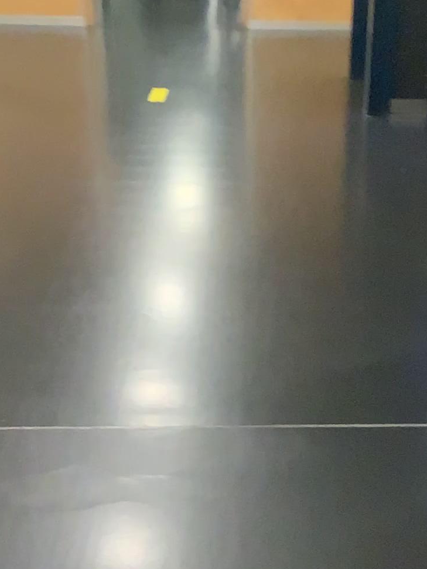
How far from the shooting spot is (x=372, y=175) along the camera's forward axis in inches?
193

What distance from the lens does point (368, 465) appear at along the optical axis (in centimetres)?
246

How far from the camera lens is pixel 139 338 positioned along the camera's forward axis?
315cm

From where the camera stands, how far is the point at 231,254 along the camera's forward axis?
12.6 ft

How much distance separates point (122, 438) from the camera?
2.60 m

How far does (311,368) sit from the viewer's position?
2.93m

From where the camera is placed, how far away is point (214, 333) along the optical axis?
3178 millimetres

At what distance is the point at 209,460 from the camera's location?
8.18 feet

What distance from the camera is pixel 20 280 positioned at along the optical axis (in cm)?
362
